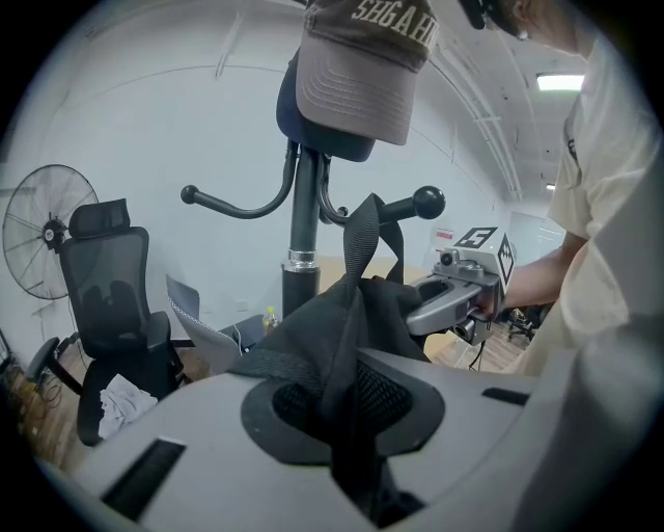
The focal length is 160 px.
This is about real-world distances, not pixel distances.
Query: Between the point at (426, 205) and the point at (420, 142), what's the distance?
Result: 195.2cm
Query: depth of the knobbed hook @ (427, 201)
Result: 8.0cm
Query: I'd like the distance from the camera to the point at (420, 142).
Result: 127.3cm
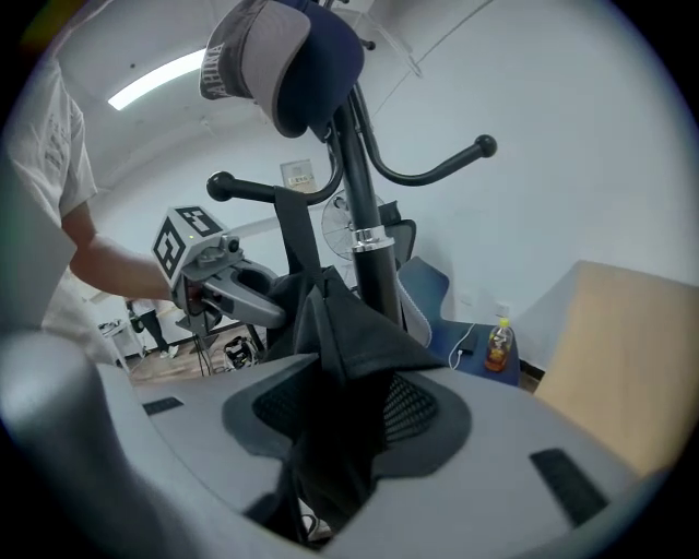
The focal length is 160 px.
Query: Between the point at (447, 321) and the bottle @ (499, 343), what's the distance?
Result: 38.1cm
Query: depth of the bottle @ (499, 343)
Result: 42.9cm
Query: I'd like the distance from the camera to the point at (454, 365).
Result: 55.0cm
